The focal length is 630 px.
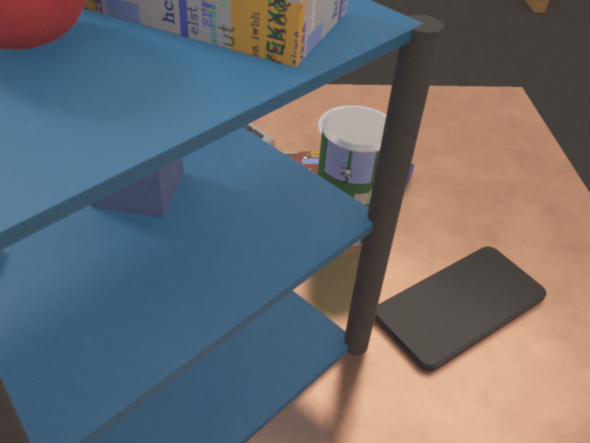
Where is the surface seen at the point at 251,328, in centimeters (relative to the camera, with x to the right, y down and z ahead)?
(-3.6, 9.0, 53.1)

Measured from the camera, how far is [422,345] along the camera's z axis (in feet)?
1.733

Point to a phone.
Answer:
(458, 307)

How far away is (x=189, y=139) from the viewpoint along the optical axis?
25.0cm

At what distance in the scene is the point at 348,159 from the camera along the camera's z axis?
545 millimetres

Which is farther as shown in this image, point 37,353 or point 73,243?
point 73,243

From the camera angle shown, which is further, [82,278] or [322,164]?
[322,164]

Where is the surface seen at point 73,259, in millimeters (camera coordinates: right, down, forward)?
(-136, 23, 387)

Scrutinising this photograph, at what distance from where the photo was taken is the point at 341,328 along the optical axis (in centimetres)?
53.7

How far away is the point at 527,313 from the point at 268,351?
0.789 feet

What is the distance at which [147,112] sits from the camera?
10.27 inches

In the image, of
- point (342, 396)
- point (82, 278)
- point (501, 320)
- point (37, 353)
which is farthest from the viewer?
point (501, 320)

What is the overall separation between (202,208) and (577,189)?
1.556 feet

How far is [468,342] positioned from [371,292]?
0.119 meters

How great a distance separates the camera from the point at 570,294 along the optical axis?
0.591 m

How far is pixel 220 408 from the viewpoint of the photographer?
0.475m

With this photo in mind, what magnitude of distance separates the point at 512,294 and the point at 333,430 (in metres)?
0.217

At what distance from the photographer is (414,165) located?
2.375 feet
